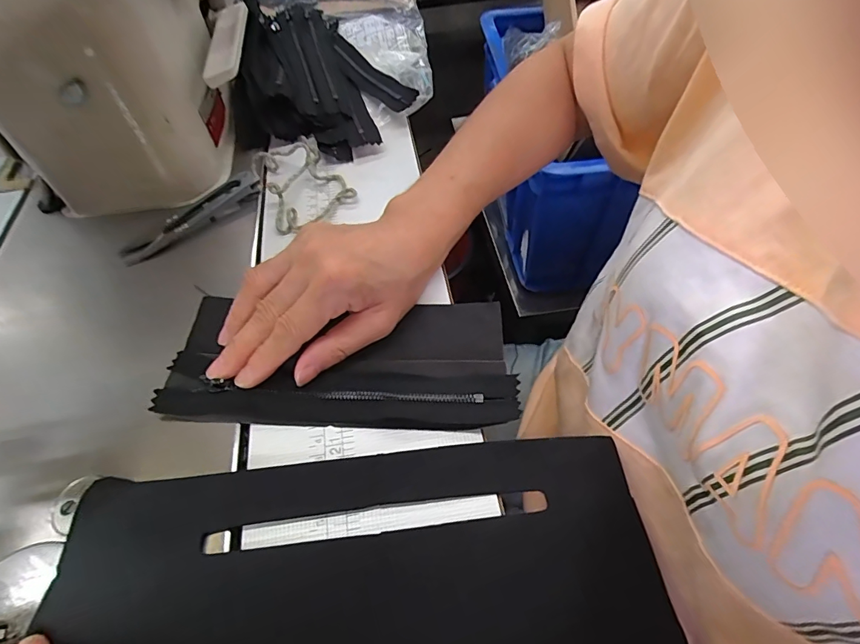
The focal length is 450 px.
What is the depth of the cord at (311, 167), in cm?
34.4
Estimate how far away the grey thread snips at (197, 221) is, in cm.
32.1
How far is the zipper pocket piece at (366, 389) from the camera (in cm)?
25.4
